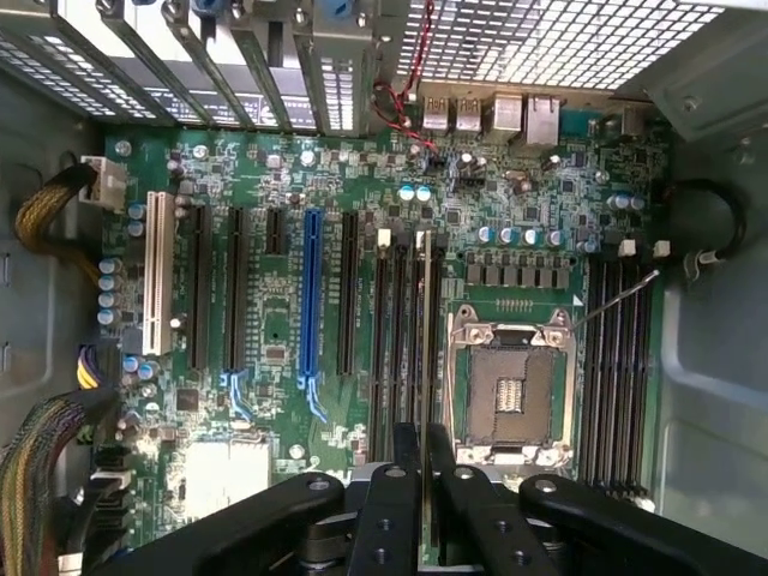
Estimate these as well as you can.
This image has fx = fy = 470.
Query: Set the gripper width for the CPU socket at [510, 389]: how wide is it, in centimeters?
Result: approx. 7.7cm
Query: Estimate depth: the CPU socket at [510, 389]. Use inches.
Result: approx. 10.7in
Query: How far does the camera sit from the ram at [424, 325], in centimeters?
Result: approx. 26.6cm
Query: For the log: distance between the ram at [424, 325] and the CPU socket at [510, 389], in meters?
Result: approx. 0.063m
